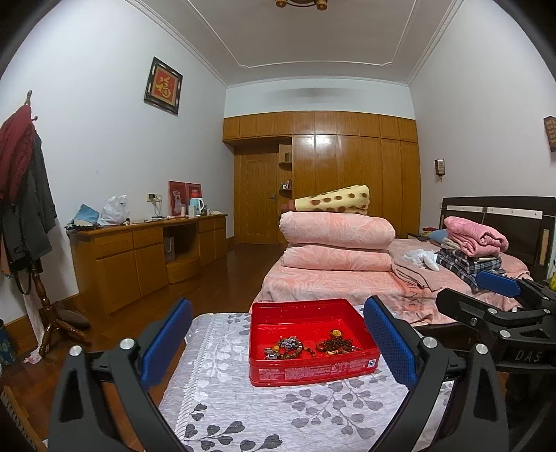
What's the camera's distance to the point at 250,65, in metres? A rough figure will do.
~2.76 metres
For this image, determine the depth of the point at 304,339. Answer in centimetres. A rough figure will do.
~47 centimetres
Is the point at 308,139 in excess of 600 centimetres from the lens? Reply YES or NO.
NO
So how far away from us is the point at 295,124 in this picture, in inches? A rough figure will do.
~131 inches
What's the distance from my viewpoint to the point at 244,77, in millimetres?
~3152 millimetres
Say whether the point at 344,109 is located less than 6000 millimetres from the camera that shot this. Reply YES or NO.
YES
